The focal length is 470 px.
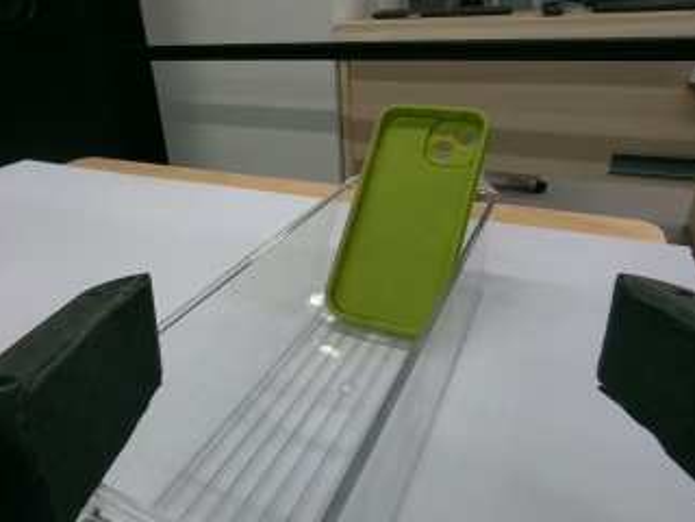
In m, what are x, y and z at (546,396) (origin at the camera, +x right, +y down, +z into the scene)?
(0.100, 0.068, 0.239)

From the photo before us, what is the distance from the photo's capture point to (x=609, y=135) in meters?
1.27

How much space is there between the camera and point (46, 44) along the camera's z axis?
1347 millimetres

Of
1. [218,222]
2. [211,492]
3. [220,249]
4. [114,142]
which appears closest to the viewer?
[211,492]

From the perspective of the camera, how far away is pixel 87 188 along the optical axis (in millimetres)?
554

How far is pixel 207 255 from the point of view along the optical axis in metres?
0.39

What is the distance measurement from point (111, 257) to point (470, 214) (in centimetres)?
29.3

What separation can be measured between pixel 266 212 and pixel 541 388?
0.31 metres

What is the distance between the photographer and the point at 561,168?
4.479 feet

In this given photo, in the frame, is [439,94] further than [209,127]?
No

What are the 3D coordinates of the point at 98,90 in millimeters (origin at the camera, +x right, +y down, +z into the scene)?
(-784, -538, 1458)

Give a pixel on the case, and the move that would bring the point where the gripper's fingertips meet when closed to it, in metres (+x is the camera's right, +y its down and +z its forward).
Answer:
(409,218), offset (0.033, -0.033, 0.191)

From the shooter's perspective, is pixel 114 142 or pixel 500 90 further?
pixel 114 142

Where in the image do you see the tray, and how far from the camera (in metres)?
[311,425], 0.228 metres

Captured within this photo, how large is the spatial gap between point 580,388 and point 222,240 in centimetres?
29.7

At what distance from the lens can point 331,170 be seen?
164.3 cm

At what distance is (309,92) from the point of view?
1535mm

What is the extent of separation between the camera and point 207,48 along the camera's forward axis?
1.28 meters

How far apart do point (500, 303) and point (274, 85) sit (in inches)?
56.61
